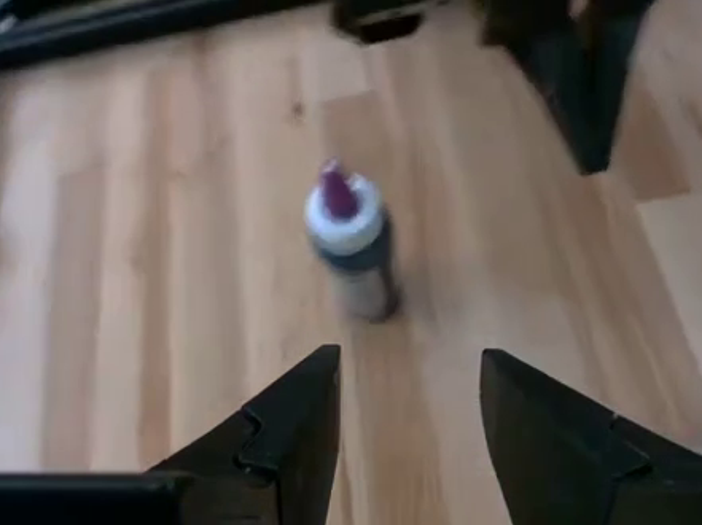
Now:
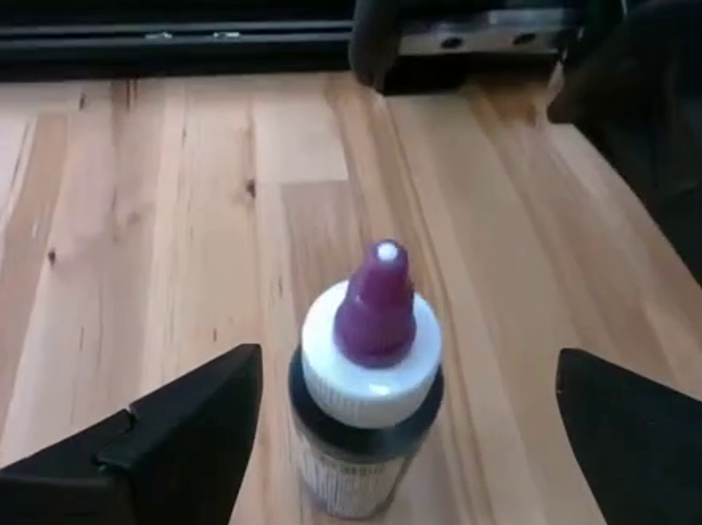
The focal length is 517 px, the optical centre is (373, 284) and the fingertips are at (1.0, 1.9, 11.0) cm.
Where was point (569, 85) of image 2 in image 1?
[482, 30]
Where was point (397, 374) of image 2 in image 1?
[352, 225]
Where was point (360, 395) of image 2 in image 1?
[337, 237]
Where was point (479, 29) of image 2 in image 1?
[408, 3]
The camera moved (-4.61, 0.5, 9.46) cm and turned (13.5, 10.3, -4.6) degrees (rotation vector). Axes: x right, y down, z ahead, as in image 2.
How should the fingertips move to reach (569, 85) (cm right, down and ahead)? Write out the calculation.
Match in image 1: (482, 30)
Lens distortion: small
Corrected for the turn = (482, 30) rotated by (-13.5, -10.3, 4.6) degrees = (396, 177)
Shift in x = 396 - 569 = -173 px
Pixels from centre = 396 - 373 = 23 px
Depth = (focal length · move right - pixels from centre · move ahead) / shift = (517 · (-4.61) - 23 · 9.46) / (-173) = (-2383.37 - 217.58) / (-173) = -2600.95 / (-173) = 15.0 cm
Right of the camera = (x - centre x) · depth / focal length = (569 - 373) · 15.0 / 517 = 5.7 cm
Down from the camera = (y - centre y) · depth / focal length = (85 - 284) · 15.0 / 517 = -5.8 cm
From the fingertips = (right, down, depth) - fingertips = (5.7, -5.8, 15.0) - (1.0, 1.9, 11.0) = (4.7, -7.7, 4.0) cm
Between the fingers? no
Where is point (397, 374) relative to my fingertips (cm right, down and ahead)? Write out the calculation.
Match in image 1: (352, 225)
Lens distortion: small
Corrected for the turn = (352, 225) rotated by (-13.5, -10.3, 4.6) degrees = (257, 342)
Shift in x = 257 - 397 = -140 px
Pixels from centre = 257 - 373 = -116 px
Depth = (focal length · move right - pixels from centre · move ahead) / shift = (517 · (-4.61) - (-116) · 9.46) / (-140) = (-2383.37 - (-1097.36)) / (-140) = -1286.01 / (-140) = 9.2 cm
Right of the camera = (x - centre x) · depth / focal length = (397 - 373) · 9.2 / 517 = 0.4 cm
Down from the camera = (y - centre y) · depth / focal length = (374 - 284) · 9.2 / 517 = 1.6 cm
From the fingertips = (right, down, depth) - fingertips = (0.4, 1.6, 9.2) - (1.0, 1.9, 11.0) = (-0.6, -0.3, -1.8) cm
Between the fingers? yes
